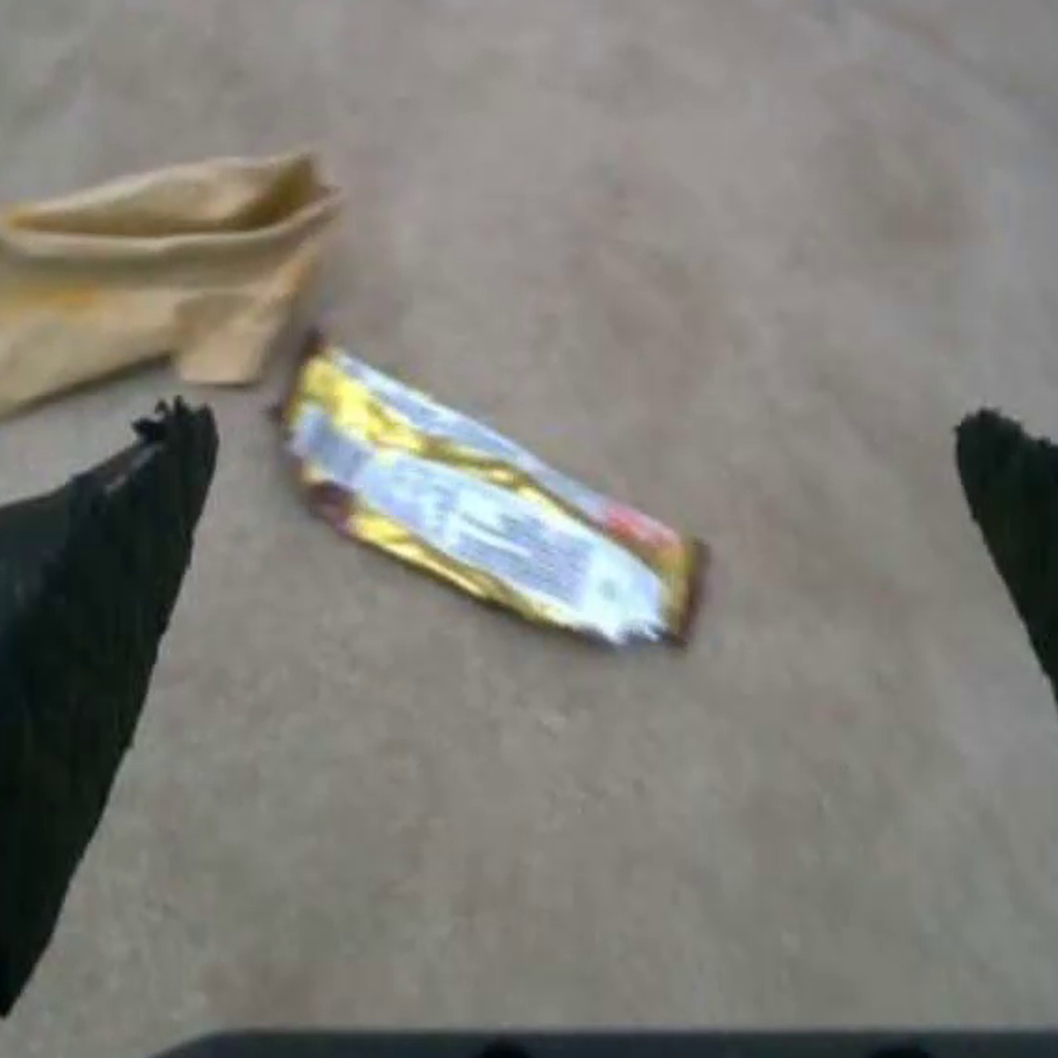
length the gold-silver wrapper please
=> My estimate is 20 centimeters.
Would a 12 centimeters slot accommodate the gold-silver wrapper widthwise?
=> Yes
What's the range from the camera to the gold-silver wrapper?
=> 41 centimeters, roughly.
